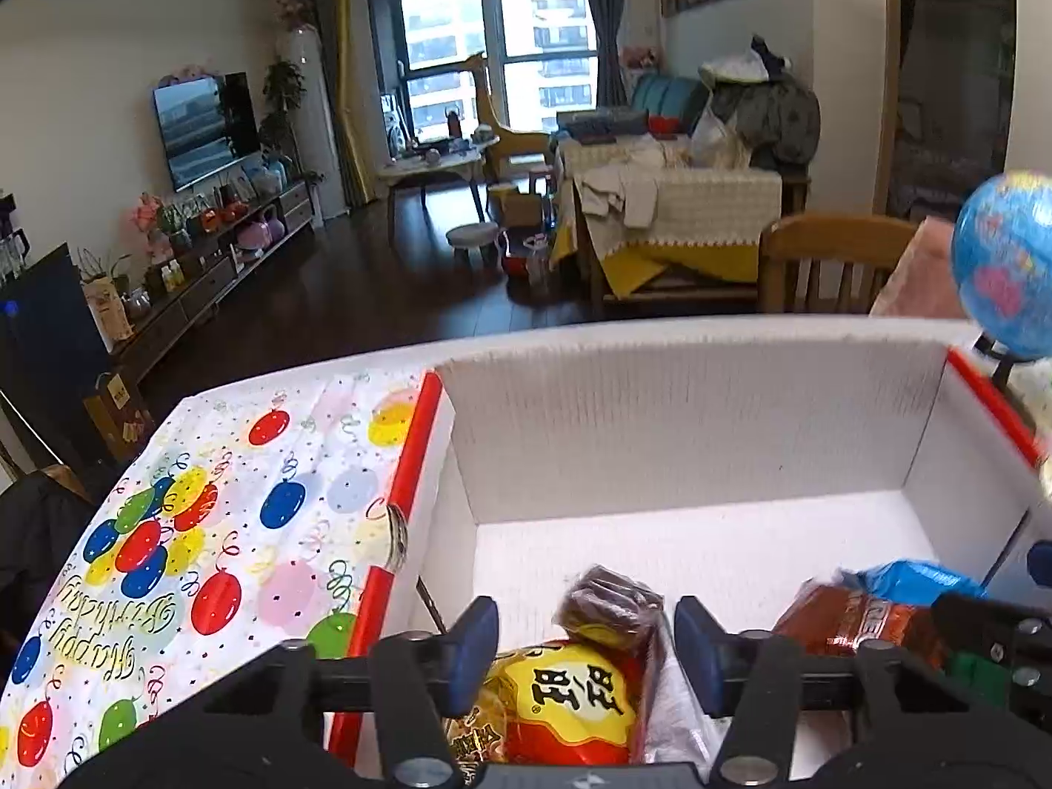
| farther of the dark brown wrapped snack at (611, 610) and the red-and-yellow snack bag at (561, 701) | dark brown wrapped snack |
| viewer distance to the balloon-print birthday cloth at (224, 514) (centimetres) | 33.8 |
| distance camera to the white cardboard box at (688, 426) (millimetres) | 282 |
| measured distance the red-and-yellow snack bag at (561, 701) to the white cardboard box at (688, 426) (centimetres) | 16.1 |
